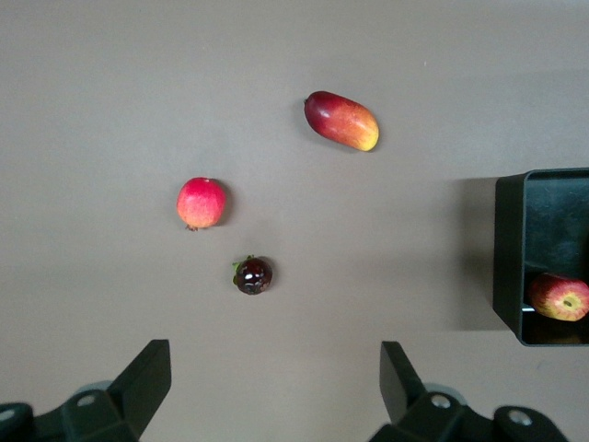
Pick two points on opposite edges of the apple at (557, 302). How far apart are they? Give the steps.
Real size ≈ 6.2 cm
Endpoints: (554, 319), (562, 277)
Size in the image = √((562 - 554)² + (319 - 277)²) = 43 px
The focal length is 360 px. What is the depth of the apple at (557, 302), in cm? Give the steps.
Distance from the camera = focal length · real size / size in the image = 360 · 6.2 / 43 = 51.9 cm
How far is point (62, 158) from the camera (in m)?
0.62
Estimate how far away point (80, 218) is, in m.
0.63
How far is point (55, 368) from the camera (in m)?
0.68
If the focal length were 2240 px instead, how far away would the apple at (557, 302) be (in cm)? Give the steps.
Distance from the camera = focal length · real size / size in the image = 2240 · 6.2 / 43 = 323.0 cm
